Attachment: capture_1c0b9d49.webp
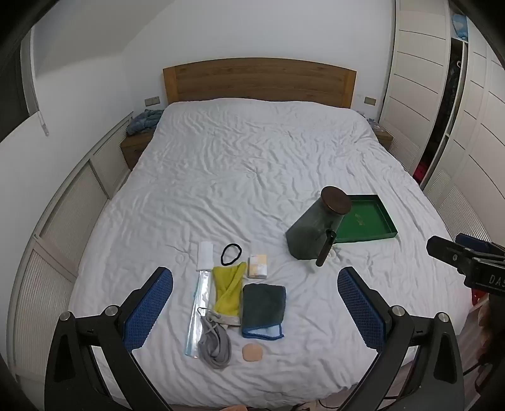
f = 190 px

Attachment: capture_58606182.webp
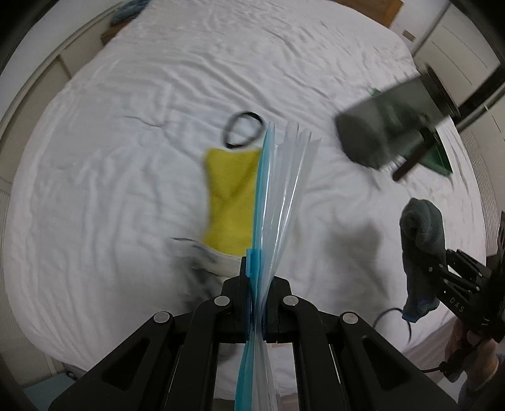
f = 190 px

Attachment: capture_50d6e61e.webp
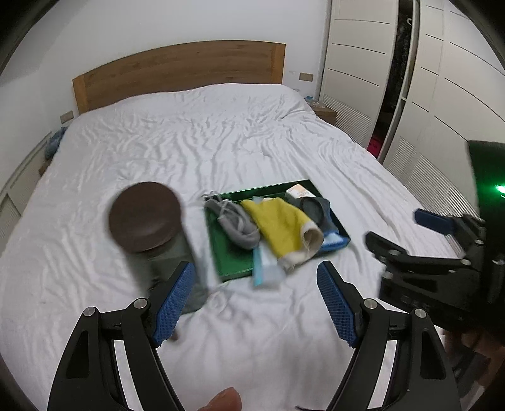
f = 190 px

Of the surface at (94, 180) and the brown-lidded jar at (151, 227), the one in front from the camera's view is the brown-lidded jar at (151, 227).
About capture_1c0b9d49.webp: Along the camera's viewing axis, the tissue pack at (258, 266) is fifty-four centimetres out.
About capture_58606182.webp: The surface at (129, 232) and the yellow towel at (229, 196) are fifteen centimetres apart.
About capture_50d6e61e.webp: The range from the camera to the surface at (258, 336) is twenty-eight centimetres.
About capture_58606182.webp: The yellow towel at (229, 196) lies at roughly twenty-four centimetres from the camera.
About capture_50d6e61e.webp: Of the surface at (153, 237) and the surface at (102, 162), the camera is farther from the surface at (102, 162).
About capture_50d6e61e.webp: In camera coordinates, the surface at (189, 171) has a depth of fifty-six centimetres.
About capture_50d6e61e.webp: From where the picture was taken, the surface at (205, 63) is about one hundred eleven centimetres away.
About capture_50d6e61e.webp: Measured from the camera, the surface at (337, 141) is seventy-six centimetres away.
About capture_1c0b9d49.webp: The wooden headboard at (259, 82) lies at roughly one hundred forty-two centimetres from the camera.
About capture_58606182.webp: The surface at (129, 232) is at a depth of twenty-three centimetres.
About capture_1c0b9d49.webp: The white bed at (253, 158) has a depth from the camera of ninety-two centimetres.
